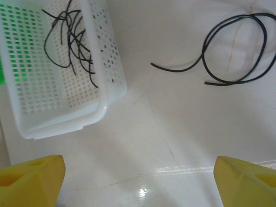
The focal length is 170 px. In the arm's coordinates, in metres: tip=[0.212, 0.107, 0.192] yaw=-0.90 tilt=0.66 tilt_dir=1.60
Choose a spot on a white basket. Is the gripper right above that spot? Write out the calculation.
White basket: at (104, 108)
Where the gripper would land: (205, 117)
Gap right in the image ≈ -0.098 m
Gap up in the image ≈ 0.016 m
Image right, in the arm's axes = (cos(yaw), sin(yaw)) = (cos(-0.90), sin(-0.90)) = (0.622, -0.783)
Image up, in the arm's axes = (-sin(yaw), cos(yaw)) = (0.783, 0.622)
Move = gap right × image right + gap up × image up = -0.098 × (0.622, -0.783) + 0.016 × (0.783, 0.622) = (-0.048, 0.087) m
Goal = tip + move = (0.212, 0.107) + (-0.048, 0.087) = (0.164, 0.194) m
Length of the move = √((-0.048)² + 0.087²) = 0.099 m
Lined up (within 0.02 m)? 0.099 ≥ 0.02, so no
